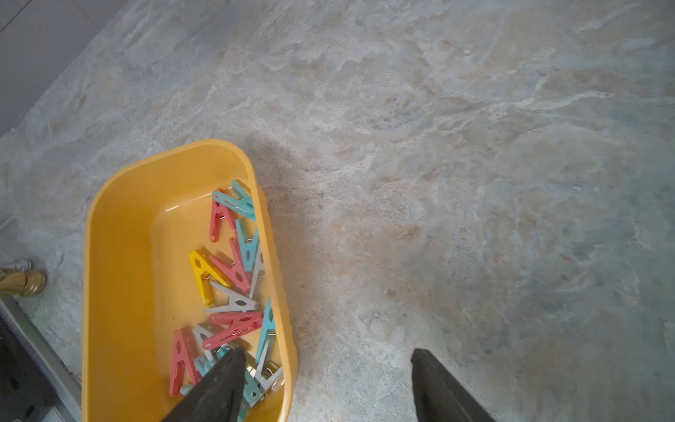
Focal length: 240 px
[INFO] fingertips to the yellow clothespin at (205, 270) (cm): 20
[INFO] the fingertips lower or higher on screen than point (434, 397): higher
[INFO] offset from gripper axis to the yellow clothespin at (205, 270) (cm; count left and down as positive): (13, 6)
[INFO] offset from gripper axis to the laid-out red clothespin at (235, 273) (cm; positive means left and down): (10, 6)
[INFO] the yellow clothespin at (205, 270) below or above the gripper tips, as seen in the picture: above
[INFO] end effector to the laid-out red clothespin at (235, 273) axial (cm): 13
